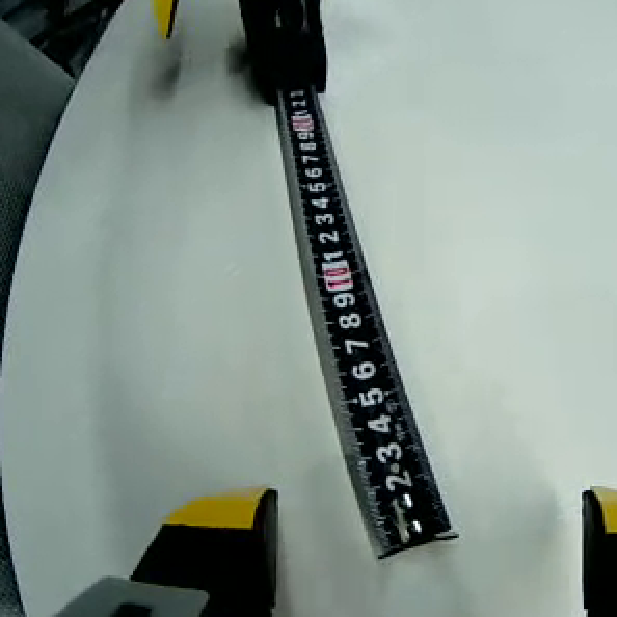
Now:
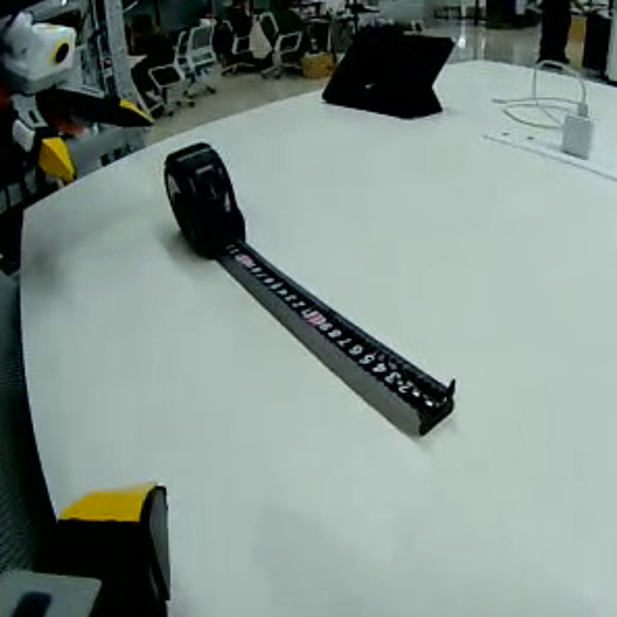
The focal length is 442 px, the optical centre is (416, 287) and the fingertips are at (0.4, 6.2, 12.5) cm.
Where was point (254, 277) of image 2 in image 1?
[296, 153]
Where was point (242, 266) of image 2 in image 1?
[291, 131]
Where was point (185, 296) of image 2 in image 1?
[223, 148]
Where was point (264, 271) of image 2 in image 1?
[318, 146]
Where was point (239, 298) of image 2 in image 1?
[273, 171]
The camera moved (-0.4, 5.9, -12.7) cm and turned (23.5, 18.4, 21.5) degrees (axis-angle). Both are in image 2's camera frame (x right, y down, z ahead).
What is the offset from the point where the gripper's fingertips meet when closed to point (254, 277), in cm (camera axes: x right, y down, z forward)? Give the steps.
Same point in image 1: (296, 153)
Lens distortion: small
With the camera's turn undone = (296, 153) rotated by (-23.5, -18.4, -21.5) degrees = (115, 420)
Shift in y = 420 - 277 = 143 px
Pixels from centre = 420 - 287 = 133 px
Depth = (focal length × move down - pixels from centre × move ahead) / shift = (442 × 5.9 - 133 × (-12.7)) / 143 = (2607.8 - (-1689.1)) / 143 = 4296.9 / 143 = 30.0 cm
Right of the camera ≈ -11.6 cm
Down from the camera ≈ -0.7 cm
From the fingertips = (right, down, depth) - fingertips = (-11.6, -0.7, 30.0) - (0.4, 6.2, 12.5) = (-12.0, -6.9, 17.5) cm
Between the fingers? no
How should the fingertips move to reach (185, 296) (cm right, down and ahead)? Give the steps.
Same point in image 1: (223, 148)
Lens distortion: noticeable, but triangulation still works here
With the camera's turn undone = (223, 148) rotated by (-23.5, -18.4, -21.5) degrees = (11, 450)
Shift in x = 11 - 185 = -174 px
Pixels from centre = 11 - 416 = -405 px
Depth = (focal length × move right - pixels from centre × move ahead) / shift = (442 × (-0.4) - (-405) × (-12.7)) / (-174) = (-176.8 - 5143.5) / (-174) = -5320.3 / (-174) = 30.6 cm
Right of the camera ≈ -17.6 cm
Down from the camera ≈ 0.6 cm
From the fingertips = (right, down, depth) - fingertips = (-17.6, 0.6, 30.6) - (0.4, 6.2, 12.5) = (-18.0, -5.6, 18.1) cm
Between the fingers? no
